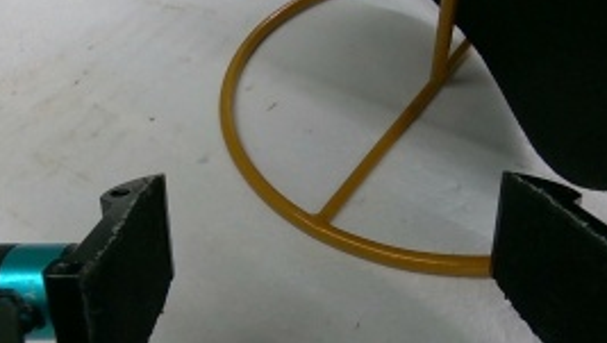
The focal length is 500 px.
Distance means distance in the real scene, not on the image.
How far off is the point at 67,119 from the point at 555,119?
0.166m

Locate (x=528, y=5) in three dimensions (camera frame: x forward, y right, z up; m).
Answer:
(0.127, 0.056, 0.041)

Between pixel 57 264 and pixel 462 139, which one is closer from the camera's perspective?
pixel 57 264

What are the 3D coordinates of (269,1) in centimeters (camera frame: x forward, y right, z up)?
(23.1, -1.6, 7.9)

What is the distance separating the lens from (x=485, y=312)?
12.2cm

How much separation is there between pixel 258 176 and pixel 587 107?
0.089m

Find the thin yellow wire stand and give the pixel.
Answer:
(335, 201)

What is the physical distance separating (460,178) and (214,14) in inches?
5.44

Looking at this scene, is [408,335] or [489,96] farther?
[489,96]

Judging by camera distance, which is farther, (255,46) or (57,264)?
(255,46)

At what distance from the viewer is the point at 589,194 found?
144mm

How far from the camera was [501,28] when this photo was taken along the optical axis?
14.0cm

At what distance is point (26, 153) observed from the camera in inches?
6.92

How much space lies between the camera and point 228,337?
0.123m

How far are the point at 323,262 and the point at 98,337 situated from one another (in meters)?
0.079

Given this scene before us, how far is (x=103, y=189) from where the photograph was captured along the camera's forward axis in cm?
16.1

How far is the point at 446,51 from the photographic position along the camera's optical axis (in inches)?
6.64

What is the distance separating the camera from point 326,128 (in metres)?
0.170
